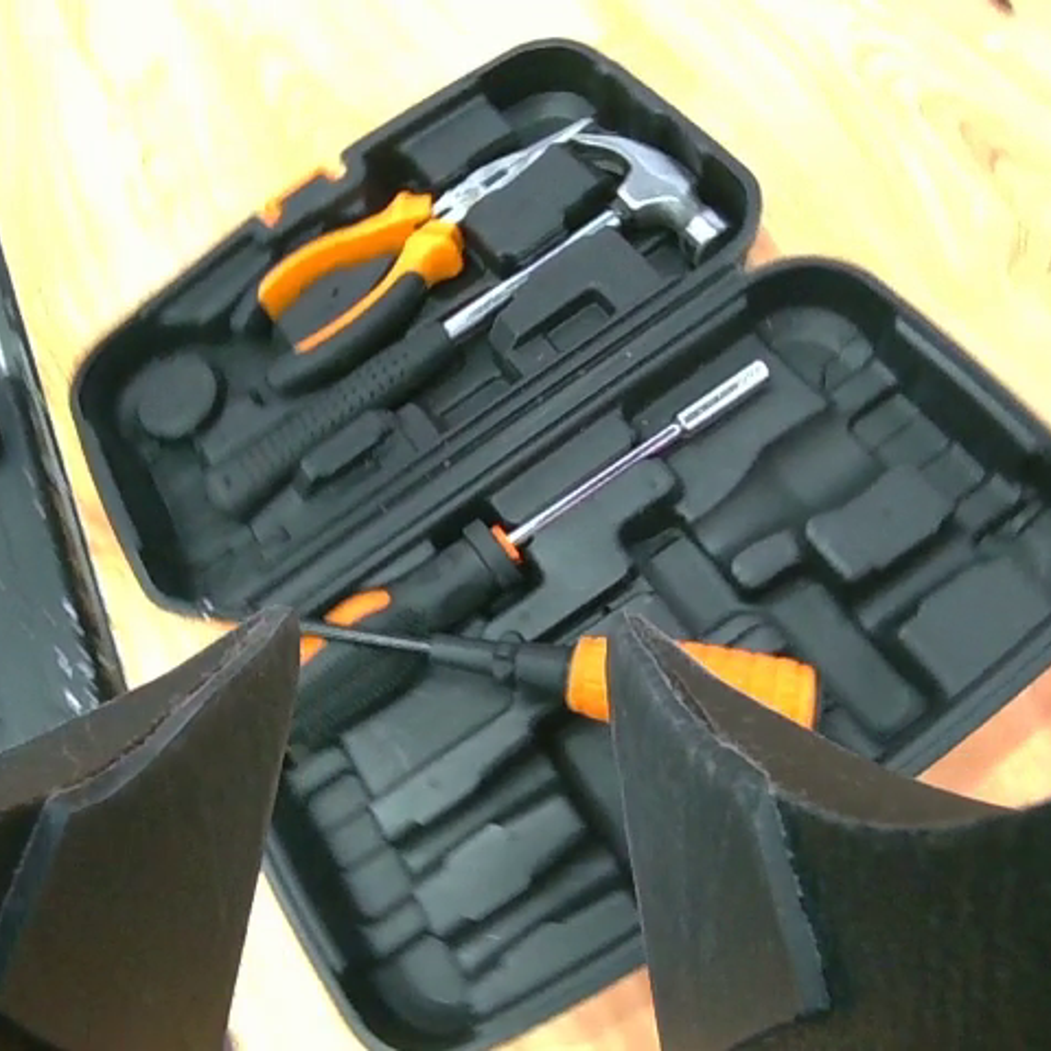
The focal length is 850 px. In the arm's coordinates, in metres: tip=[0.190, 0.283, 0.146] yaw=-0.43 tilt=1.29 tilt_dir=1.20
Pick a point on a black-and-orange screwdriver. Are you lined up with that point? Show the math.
Black-and-orange screwdriver: at (344, 679)
Spot straight below the gripper: (538, 738)
Error right in the picture ≈ -0.058 m
Error up in the picture ≈ 0.018 m
Picture right, in the arm's axes = (cos(yaw), sin(yaw)) = (cos(-0.43), sin(-0.43)) = (0.909, -0.417)
Picture up, in the arm's axes = (-sin(yaw), cos(yaw)) = (0.417, 0.909)
Move = error right · picture right + error up · picture up = -0.058 · (0.909, -0.417) + 0.018 · (0.417, 0.909) = (-0.045, 0.041) m
New position = tip + move = (0.190, 0.283) + (-0.045, 0.041) = (0.145, 0.324) m
Distance to move = √((-0.045)² + 0.041²) = 0.061 m
Lined up (within 0.02 m)? 0.061 ≥ 0.02, so no
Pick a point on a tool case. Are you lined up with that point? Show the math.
Tool case: at (879, 524)
Spot straight below the gripper: (538, 738)
Error right in the picture ≈ 0.102 m
Error up in the picture ≈ 0.054 m
Picture right, in the arm's axes = (cos(yaw), sin(yaw)) = (cos(-0.43), sin(-0.43)) = (0.909, -0.417)
Picture up, in the arm's axes = (-sin(yaw), cos(yaw)) = (0.417, 0.909)
Move = error right · picture right + error up · picture up = 0.102 · (0.909, -0.417) + 0.054 · (0.417, 0.909) = (0.115, 0.007) m
New position = tip + move = (0.190, 0.283) + (0.115, 0.007) = (0.305, 0.290) m
Distance to move = √(0.115² + 0.007²) = 0.115 m
Lined up (within 0.02 m)? 0.115 ≥ 0.02, so no
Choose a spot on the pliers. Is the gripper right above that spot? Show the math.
Pliers: at (417, 228)
Spot straight below the gripper: (538, 738)
Error right in the picture ≈ -0.042 m
Error up in the picture ≈ 0.197 m
Picture right, in the arm's axes = (cos(yaw), sin(yaw)) = (cos(-0.43), sin(-0.43)) = (0.909, -0.417)
Picture up, in the arm's axes = (-sin(yaw), cos(yaw)) = (0.417, 0.909)
Move = error right · picture right + error up · picture up = -0.042 · (0.909, -0.417) + 0.197 · (0.417, 0.909) = (0.044, 0.197) m
New position = tip + move = (0.190, 0.283) + (0.044, 0.197) = (0.234, 0.480) m
Distance to move = √(0.044² + 0.197²) = 0.202 m
Lined up (within 0.02 m)? 0.202 ≥ 0.02, so no
